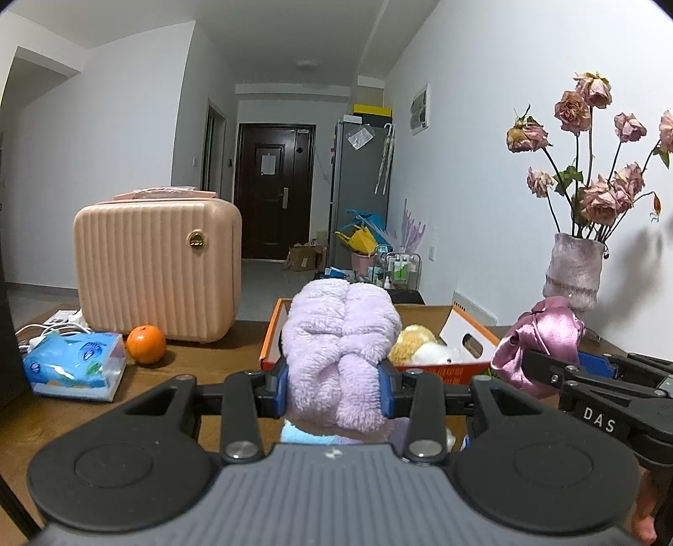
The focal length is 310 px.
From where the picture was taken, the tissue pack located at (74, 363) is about 28.2 centimetres away.
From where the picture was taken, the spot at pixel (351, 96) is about 388.8 centimetres away.
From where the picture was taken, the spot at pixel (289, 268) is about 428.0 centimetres away.
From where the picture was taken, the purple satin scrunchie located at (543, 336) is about 17.7 centimetres away.
